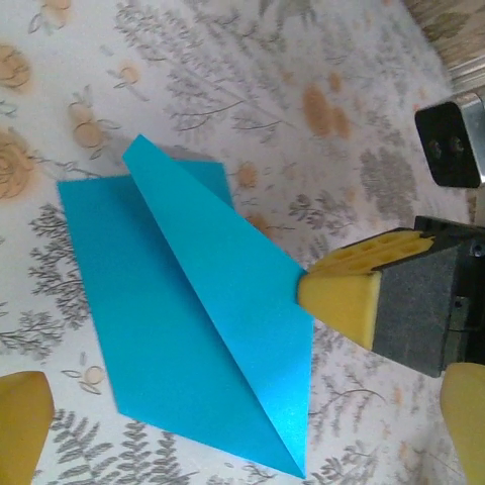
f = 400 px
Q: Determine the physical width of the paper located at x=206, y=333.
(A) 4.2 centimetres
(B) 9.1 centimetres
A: (B) 9.1 centimetres
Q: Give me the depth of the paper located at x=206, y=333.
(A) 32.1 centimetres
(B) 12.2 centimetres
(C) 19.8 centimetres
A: (C) 19.8 centimetres
